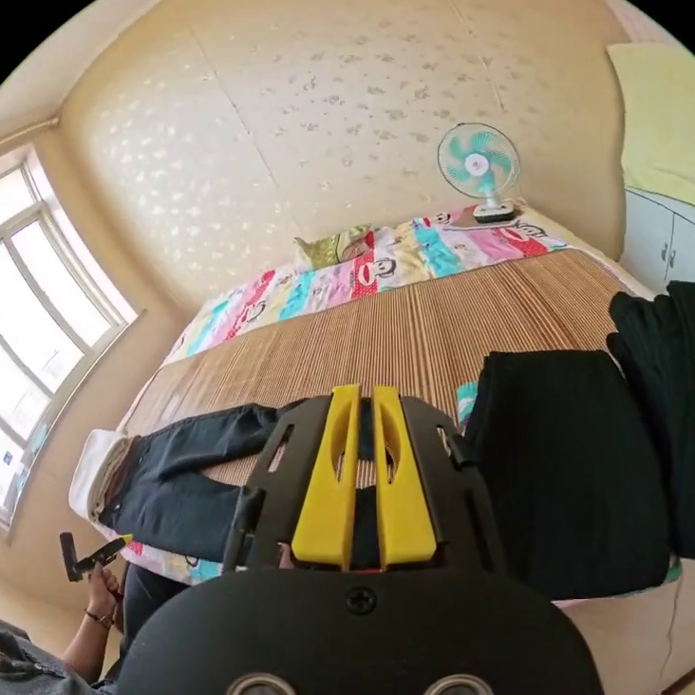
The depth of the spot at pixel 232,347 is 101.5 cm.
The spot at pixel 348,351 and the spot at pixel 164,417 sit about 75.1 cm from each other.
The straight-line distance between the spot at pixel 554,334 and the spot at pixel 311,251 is 115.1 cm.
